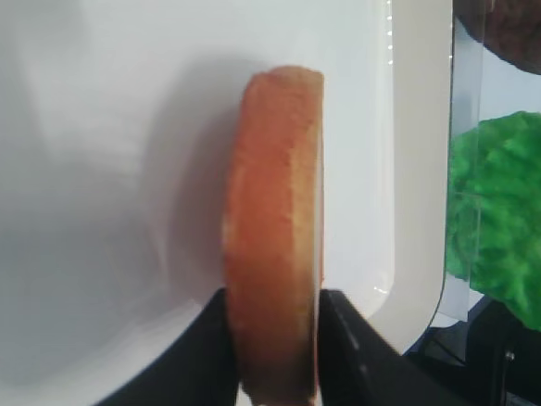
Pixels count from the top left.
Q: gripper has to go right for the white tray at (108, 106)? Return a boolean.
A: False
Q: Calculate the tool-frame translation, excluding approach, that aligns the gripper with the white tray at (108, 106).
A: Left 0.047 m, then up 0.049 m
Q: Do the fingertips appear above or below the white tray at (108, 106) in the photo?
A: Below
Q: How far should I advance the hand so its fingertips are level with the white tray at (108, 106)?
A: Approximately 0.023 m
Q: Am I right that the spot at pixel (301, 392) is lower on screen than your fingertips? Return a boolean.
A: True
